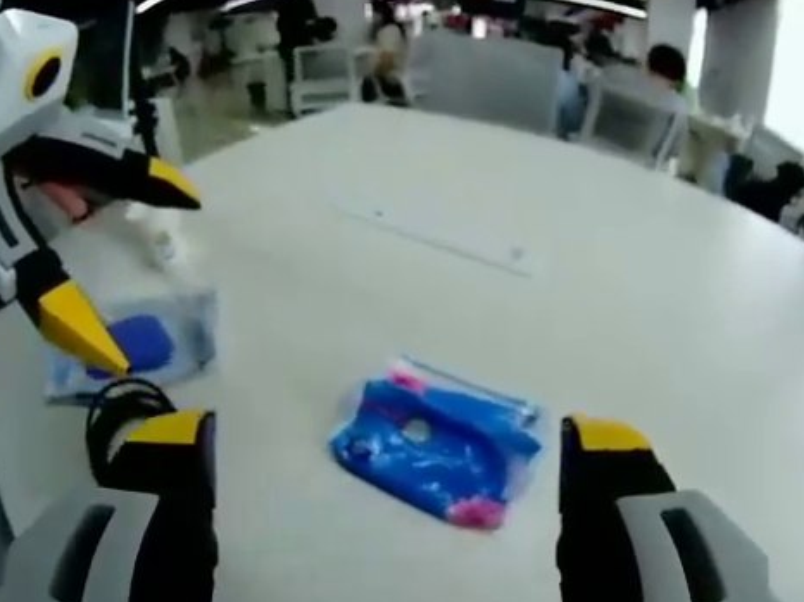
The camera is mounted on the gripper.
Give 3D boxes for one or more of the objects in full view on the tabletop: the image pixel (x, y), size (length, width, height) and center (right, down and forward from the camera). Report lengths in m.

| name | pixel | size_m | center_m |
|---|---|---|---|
| blue plastic packet | [459, 452] | [0.126, 0.106, 0.039] | [0.032, 0.093, 0.242] |

